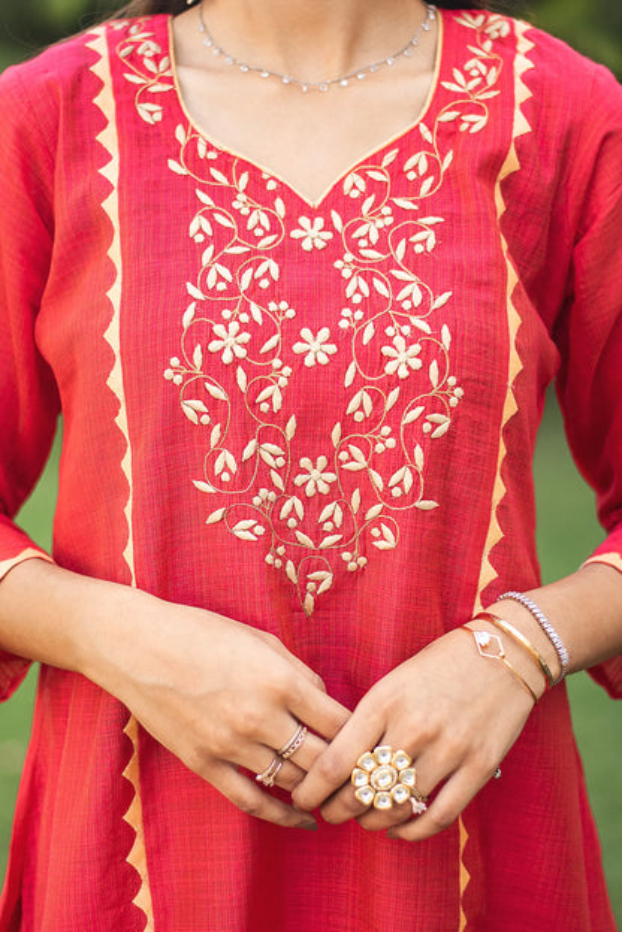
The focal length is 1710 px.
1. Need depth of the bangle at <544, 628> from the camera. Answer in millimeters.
1011
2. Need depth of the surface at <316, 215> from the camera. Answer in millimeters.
1030
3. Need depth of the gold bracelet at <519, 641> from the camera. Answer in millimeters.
997
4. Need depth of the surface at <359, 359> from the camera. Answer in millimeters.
1008
